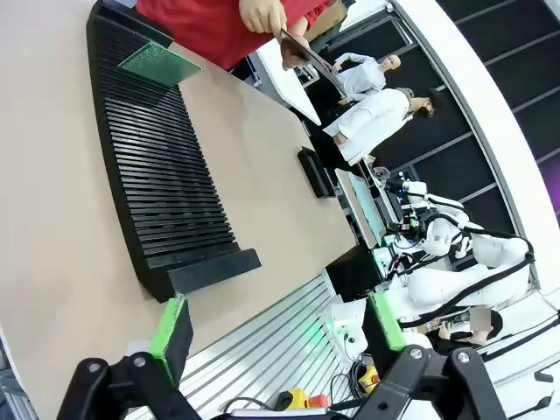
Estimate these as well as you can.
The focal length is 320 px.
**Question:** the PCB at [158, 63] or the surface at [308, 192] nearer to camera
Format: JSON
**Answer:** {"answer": "PCB at [158, 63]"}

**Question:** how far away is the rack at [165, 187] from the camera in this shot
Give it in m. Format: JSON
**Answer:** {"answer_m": 0.374}

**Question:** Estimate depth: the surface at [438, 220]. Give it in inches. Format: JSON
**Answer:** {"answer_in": 45.5}

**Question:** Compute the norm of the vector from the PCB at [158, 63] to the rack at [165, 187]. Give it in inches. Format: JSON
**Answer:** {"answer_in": 7.7}

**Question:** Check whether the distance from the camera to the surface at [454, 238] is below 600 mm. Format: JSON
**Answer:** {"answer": false}

